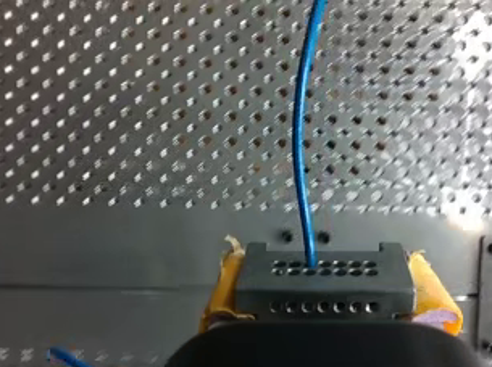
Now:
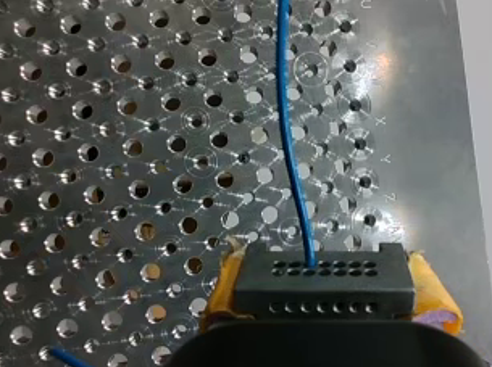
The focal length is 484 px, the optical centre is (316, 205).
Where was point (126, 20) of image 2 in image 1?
out of view
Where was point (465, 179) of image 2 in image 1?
out of view
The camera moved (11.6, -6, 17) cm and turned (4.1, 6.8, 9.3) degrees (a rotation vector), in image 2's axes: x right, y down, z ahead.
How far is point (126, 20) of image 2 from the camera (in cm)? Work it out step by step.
In image 1: out of view, so can't triangulate
Depth ≈ 23.1 cm
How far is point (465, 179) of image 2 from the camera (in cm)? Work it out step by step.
In image 1: out of view, so can't triangulate
Depth ≈ 25.8 cm
